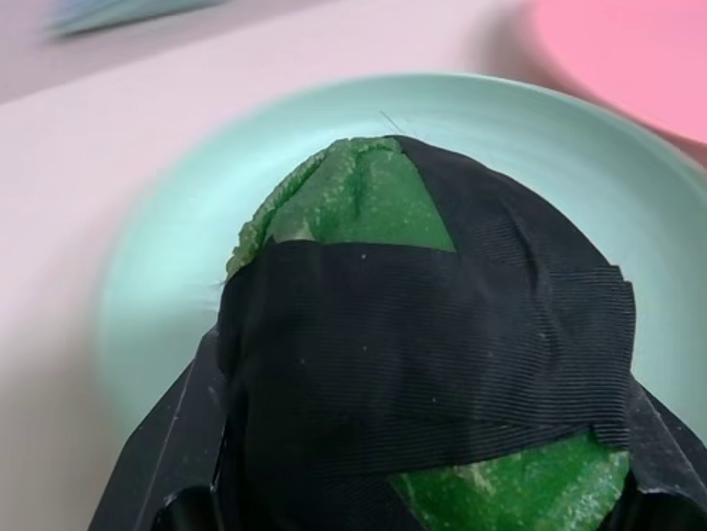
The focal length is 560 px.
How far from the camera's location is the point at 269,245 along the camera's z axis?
68 millimetres

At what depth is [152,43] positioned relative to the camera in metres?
0.312

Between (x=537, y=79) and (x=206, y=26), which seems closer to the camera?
(x=537, y=79)

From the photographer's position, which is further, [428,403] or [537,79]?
[537,79]

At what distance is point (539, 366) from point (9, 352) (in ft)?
0.576

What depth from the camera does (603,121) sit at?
0.662 feet

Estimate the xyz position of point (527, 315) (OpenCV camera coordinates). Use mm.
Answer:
(19, 6, 63)

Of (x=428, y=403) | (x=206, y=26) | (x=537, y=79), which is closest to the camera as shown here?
(x=428, y=403)

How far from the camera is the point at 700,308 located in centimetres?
16.3

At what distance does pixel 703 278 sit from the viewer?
0.167m

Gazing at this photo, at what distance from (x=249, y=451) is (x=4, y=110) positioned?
0.949 feet

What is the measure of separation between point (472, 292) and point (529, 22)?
0.261 m

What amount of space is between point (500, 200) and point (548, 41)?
0.227 meters

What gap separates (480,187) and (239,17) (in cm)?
29.7

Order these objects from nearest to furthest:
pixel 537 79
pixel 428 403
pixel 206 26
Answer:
pixel 428 403
pixel 537 79
pixel 206 26

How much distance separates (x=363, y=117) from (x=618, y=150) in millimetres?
97

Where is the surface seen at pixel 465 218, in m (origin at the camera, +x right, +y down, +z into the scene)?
(0.013, -0.006, 0.068)

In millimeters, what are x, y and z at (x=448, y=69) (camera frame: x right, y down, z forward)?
(45, -93, 266)

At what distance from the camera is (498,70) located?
0.262 m

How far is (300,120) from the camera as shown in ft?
0.744

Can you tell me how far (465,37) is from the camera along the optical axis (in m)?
0.283

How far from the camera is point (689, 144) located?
0.196 metres

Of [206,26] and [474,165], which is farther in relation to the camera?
[206,26]
